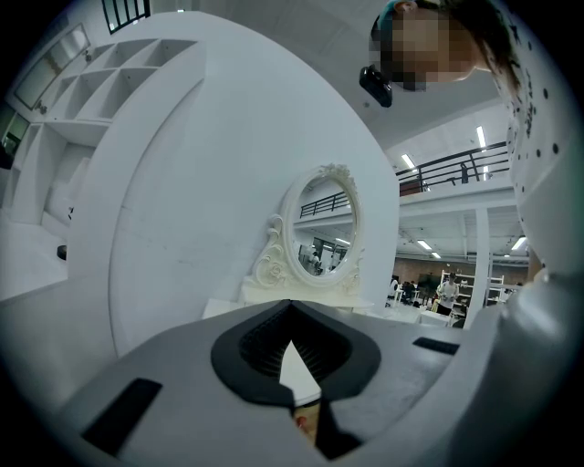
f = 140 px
> Which object lies further away from the lens, the surface at x=420, y=241 or the surface at x=264, y=171?
the surface at x=420, y=241
> Quick one: the surface at x=273, y=235 nearer the lens than the surface at x=353, y=120? True or false?
true
> Distance from the surface at x=376, y=203 to the surface at x=273, y=235? Round it. Spell it out.
eighty-eight centimetres
> Tell me whether the surface at x=377, y=233 is closer to the camera than the surface at x=250, y=288. True or false?
false
> Tell me how far into the scene the surface at x=376, y=203 sits, measured from the camera. Round it. Spell it out.
ninety-eight centimetres
